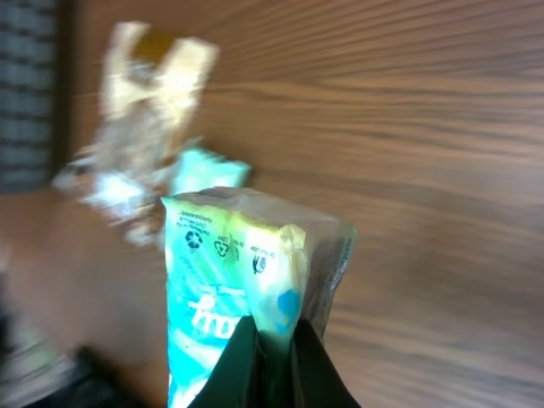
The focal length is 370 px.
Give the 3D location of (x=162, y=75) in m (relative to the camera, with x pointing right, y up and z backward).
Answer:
(-0.111, 0.132, -0.379)

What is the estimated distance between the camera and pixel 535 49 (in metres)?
0.194

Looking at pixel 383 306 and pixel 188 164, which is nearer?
pixel 383 306

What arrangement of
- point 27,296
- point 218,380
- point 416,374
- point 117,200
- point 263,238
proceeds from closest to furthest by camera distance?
1. point 218,380
2. point 263,238
3. point 416,374
4. point 117,200
5. point 27,296

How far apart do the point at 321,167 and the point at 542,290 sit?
161 mm

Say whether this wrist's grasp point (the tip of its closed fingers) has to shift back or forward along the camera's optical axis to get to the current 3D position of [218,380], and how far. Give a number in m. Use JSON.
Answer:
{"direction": "back", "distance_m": 0.032}

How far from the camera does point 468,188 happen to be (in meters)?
0.216

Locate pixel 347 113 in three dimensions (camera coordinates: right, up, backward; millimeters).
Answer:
(56, 66, -268)

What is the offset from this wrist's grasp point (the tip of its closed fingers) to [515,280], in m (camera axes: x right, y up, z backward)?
(0.134, -0.009, -0.106)

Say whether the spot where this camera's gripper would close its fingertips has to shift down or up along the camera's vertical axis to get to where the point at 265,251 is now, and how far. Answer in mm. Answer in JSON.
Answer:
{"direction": "up", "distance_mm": 24}

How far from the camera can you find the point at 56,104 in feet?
1.792

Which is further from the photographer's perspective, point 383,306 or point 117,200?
point 117,200

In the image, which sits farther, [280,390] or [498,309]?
[498,309]

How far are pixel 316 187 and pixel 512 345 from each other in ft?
0.529

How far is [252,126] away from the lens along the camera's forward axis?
32.9 centimetres

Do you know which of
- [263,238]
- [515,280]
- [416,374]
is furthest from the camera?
[416,374]

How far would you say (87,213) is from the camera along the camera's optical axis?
53.6 cm

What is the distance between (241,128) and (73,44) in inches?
15.13

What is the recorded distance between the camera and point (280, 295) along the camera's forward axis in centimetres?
8.3

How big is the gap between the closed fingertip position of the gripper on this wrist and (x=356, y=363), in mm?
197

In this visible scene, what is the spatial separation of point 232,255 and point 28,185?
0.545 metres

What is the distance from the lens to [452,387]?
0.222 m

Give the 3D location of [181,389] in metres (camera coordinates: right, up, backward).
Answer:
(-0.027, -0.055, -0.110)

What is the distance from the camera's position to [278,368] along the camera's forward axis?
0.083 metres

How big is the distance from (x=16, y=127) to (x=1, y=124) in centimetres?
1.6

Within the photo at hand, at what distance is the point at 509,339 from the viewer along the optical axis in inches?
7.98

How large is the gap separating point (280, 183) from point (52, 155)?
0.412 metres
